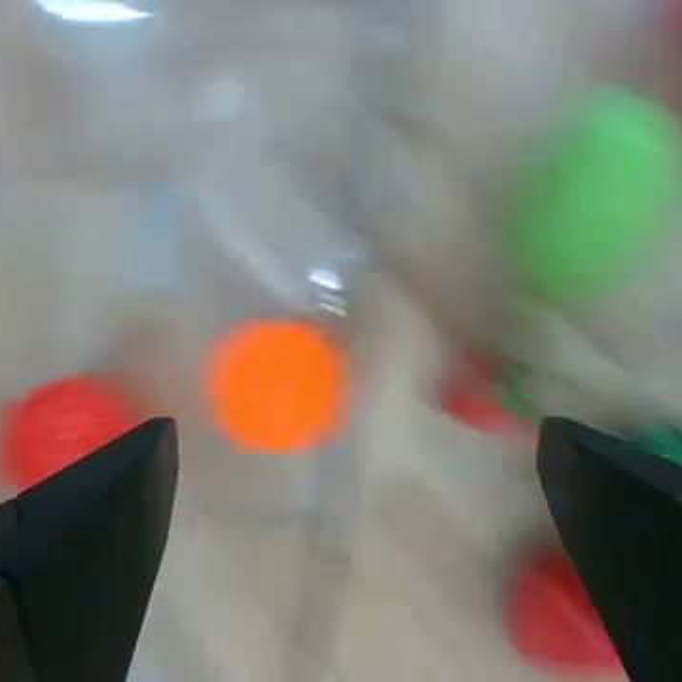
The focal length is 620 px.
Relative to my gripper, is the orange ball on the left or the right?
left
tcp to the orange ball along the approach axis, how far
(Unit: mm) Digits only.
111
